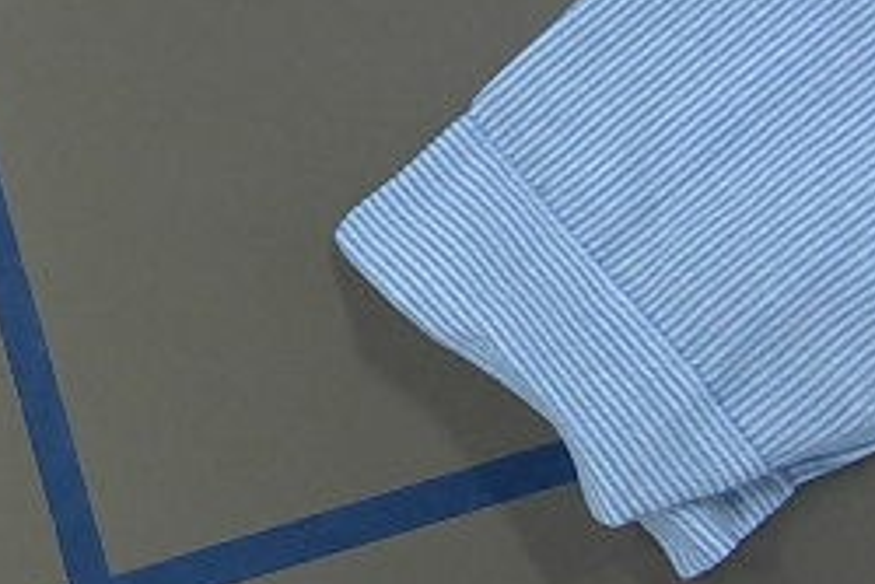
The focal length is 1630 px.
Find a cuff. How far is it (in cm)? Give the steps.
Location: (453, 239)
Edges: (399, 175), (686, 500)
Apparent size = √((686 - 399)² + (500 - 175)²) = 434 px
Physical size ≈ 9.9 cm
Distance from the camera = focal length · physical size / apparent size = 1630 · 9.9 / 434 = 37.2 cm
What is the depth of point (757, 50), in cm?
39.0
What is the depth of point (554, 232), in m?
0.382
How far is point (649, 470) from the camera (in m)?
0.364
